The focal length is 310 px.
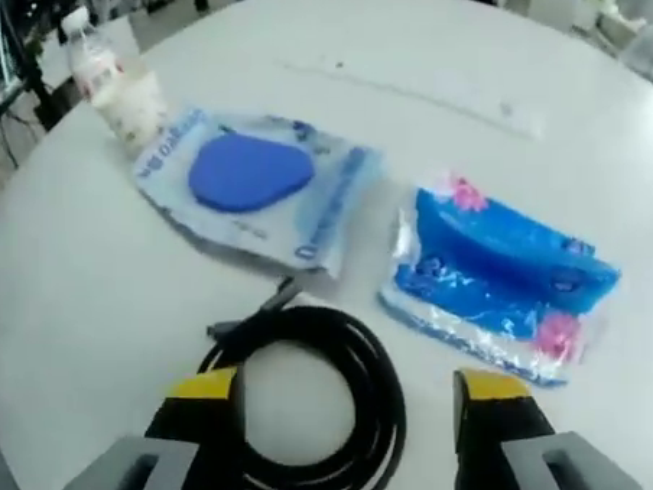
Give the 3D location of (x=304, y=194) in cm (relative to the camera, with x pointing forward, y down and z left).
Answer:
(20.3, -3.4, 1.5)

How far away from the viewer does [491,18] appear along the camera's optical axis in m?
0.457

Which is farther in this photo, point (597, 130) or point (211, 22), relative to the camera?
point (211, 22)

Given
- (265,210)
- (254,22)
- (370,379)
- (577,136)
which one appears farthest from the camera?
(254,22)

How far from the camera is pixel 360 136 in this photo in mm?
246

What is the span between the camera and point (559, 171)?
0.210 metres

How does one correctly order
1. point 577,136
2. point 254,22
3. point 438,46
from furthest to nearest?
point 254,22, point 438,46, point 577,136

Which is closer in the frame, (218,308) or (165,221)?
(218,308)

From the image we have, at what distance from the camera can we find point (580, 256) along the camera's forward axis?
0.123 meters

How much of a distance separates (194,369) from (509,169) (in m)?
0.270

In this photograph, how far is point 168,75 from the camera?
15.08 inches

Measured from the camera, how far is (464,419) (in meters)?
0.077

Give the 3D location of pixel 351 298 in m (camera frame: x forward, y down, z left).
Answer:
(0.173, 0.031, -0.014)

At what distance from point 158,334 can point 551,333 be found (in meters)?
0.241

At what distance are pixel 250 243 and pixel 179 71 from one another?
1.253 feet

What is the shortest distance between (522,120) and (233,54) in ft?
1.326

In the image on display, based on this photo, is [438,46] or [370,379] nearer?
[370,379]

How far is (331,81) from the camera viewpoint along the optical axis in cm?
30.2

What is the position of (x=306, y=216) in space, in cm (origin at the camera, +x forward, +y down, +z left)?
(19.0, -1.8, 1.2)

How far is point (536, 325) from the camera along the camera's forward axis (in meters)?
0.142

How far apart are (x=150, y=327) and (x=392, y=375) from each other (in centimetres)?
15.3

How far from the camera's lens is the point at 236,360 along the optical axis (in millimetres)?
151

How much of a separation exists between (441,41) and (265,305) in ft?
1.440
